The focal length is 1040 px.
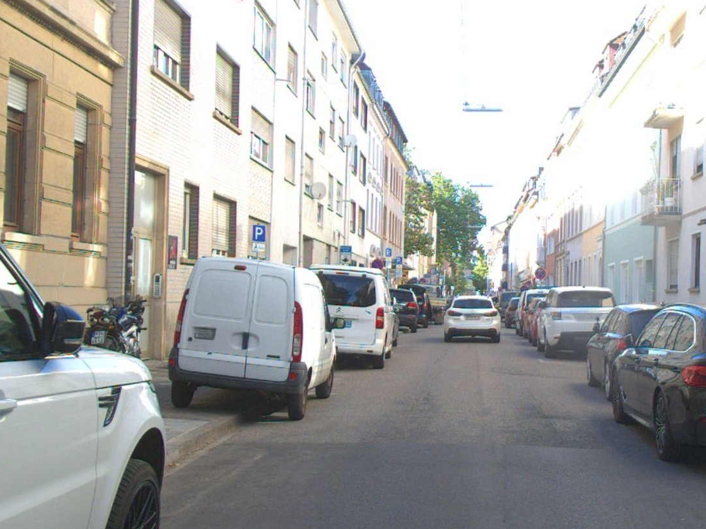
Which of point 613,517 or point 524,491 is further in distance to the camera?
point 524,491

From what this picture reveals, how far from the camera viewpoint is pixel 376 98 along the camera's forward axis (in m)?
65.4

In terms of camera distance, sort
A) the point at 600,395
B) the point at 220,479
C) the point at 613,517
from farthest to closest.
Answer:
the point at 600,395, the point at 220,479, the point at 613,517

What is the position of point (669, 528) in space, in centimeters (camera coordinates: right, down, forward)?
(215, 171, 689)

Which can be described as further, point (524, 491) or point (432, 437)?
point (432, 437)

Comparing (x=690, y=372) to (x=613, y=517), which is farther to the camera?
(x=690, y=372)

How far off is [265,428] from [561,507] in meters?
5.13

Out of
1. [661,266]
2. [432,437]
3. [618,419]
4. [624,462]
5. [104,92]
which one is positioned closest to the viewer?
[624,462]

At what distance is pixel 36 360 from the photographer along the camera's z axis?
372cm

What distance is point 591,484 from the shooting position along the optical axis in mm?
8352

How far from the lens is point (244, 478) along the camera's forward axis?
876 cm

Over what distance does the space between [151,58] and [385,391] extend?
7.08 meters

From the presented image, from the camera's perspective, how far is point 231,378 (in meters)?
12.3

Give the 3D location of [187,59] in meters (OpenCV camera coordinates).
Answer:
(-3.26, -3.86, 21.36)

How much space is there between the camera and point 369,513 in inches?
293

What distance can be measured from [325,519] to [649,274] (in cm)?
2981

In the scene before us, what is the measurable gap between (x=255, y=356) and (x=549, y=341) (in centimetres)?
1474

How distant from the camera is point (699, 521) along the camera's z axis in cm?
704

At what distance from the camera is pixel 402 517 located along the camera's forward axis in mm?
7174

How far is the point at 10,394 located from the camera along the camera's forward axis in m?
3.45

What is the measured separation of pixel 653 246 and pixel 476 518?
2839 centimetres

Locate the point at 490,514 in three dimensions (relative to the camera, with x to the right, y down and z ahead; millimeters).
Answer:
(953, 1656, 7156)

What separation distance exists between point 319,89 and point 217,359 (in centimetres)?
2907
